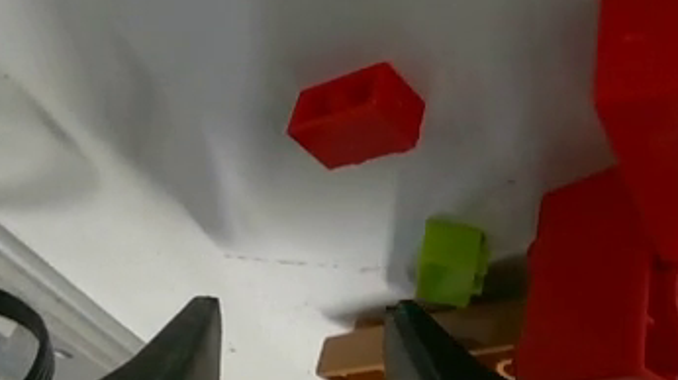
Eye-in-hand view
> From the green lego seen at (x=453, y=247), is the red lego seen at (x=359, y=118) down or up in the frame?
Up
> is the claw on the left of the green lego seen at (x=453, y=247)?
Yes
